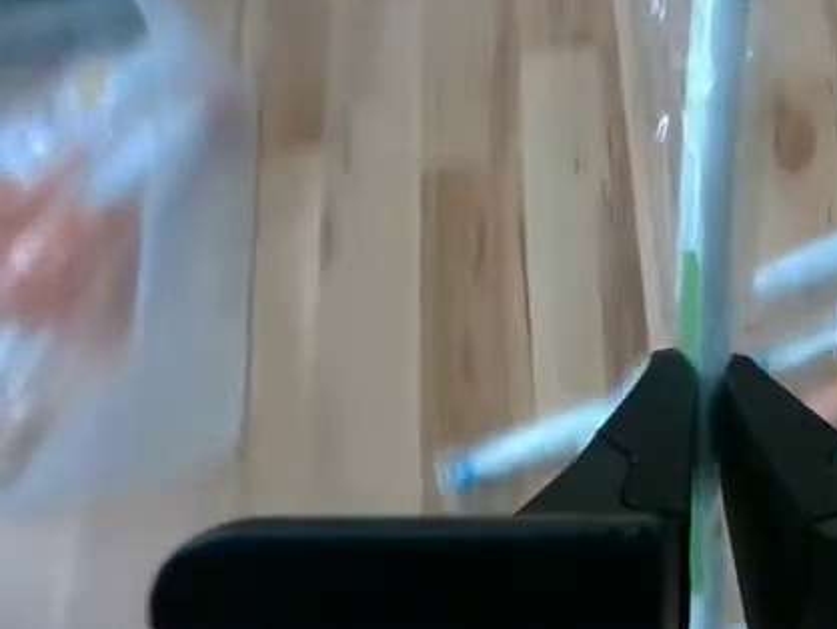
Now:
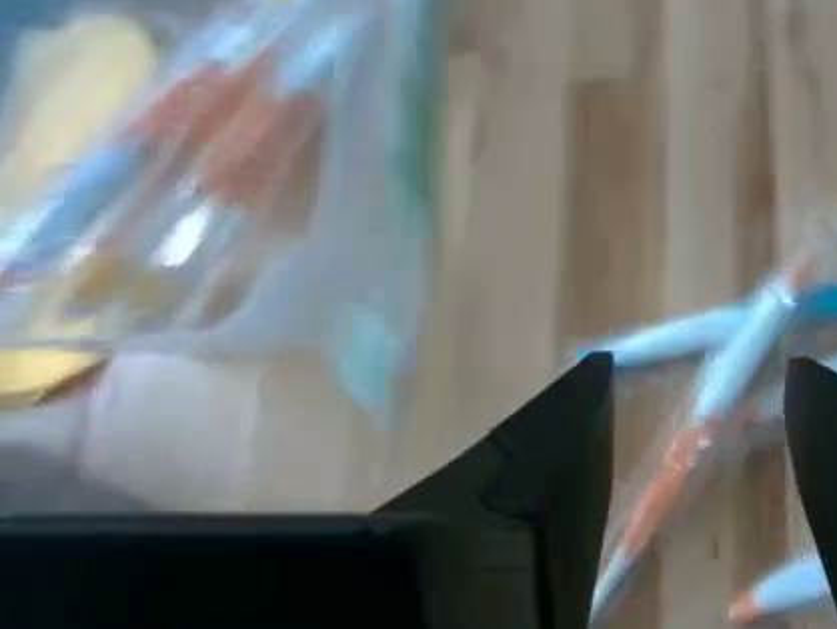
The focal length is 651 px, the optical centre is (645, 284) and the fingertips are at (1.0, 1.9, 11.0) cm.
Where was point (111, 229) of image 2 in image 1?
out of view
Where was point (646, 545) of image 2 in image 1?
out of view
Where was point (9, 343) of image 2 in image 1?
out of view
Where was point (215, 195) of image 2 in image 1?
[13, 324]
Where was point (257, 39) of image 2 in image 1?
[61, 147]
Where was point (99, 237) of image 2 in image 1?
out of view
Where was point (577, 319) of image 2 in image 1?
[445, 429]
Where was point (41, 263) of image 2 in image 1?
out of view
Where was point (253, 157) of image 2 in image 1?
[59, 280]
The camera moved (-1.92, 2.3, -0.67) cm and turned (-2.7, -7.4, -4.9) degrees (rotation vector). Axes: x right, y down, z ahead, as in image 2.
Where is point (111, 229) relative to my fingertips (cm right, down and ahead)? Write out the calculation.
In image 1: out of view, so can't triangulate
Depth by eye ≈ 24.5 cm
Right of the camera ≈ -20.4 cm
Down from the camera ≈ -2.1 cm
From the fingertips = (right, down, depth) − fingertips = (-20.4, -2.1, 24.5) − (1.0, 1.9, 11.0) = (-21.4, -4.0, 13.5) cm
Is that point where the fingertips would close? no
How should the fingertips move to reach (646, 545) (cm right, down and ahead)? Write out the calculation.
In image 1: out of view, so can't triangulate
Depth by eye ≈ 23.0 cm
Right of the camera = (x − centre x) × depth / focal length = (646 − 645) × 23.0 / 651 = 0.0 cm
Down from the camera = (y − centre y) × depth / focal length = (545 − 284) × 23.0 / 651 = 9.2 cm
From the fingertips = (right, down, depth) − fingertips = (0.0, 9.2, 23.0) − (1.0, 1.9, 11.0) = (-1.0, 7.3, 12.0) cm
Is that point where the fingertips would close? no
